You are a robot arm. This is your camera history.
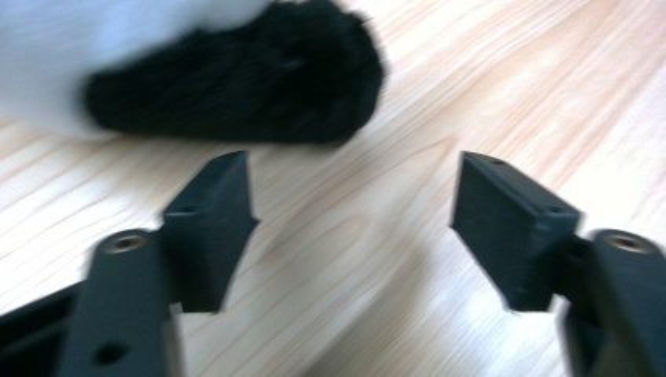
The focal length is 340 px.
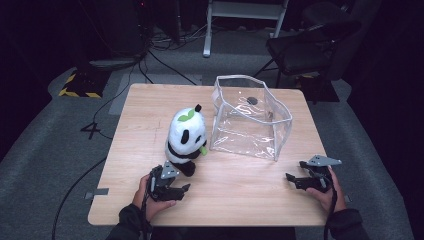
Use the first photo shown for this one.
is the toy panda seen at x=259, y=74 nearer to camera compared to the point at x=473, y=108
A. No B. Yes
B.
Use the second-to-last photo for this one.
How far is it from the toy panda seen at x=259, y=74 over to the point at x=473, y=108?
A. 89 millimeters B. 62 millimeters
A.
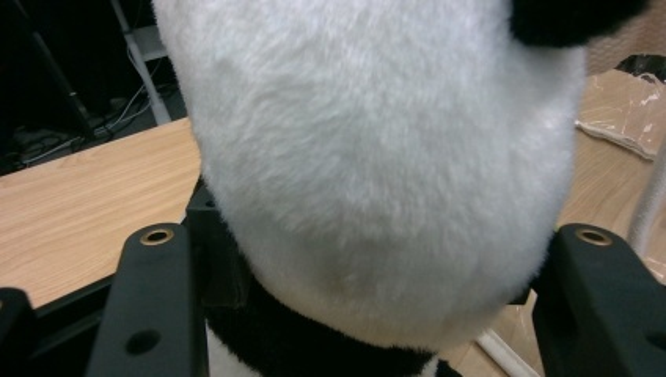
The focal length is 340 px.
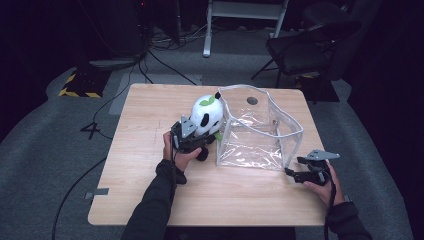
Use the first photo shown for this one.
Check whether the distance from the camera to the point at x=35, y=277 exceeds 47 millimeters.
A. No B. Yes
B.
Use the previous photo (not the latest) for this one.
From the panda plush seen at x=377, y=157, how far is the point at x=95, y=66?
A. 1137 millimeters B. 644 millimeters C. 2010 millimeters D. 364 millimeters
C.
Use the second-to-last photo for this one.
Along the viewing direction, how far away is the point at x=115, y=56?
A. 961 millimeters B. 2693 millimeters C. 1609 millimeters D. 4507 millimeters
C.
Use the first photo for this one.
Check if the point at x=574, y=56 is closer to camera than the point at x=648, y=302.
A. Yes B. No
B.
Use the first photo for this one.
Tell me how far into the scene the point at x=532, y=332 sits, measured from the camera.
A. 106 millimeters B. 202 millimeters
A.
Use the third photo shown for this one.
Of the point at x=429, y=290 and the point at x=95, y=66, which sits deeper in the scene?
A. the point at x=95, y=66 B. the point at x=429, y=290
A.
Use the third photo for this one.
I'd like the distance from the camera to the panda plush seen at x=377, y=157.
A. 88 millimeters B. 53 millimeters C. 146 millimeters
B.
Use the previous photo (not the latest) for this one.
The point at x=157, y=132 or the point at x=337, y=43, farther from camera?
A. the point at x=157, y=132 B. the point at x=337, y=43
A.
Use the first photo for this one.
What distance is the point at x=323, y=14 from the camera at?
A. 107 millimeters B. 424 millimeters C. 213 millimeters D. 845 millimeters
A.
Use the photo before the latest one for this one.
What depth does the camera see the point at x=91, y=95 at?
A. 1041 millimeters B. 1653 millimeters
B.
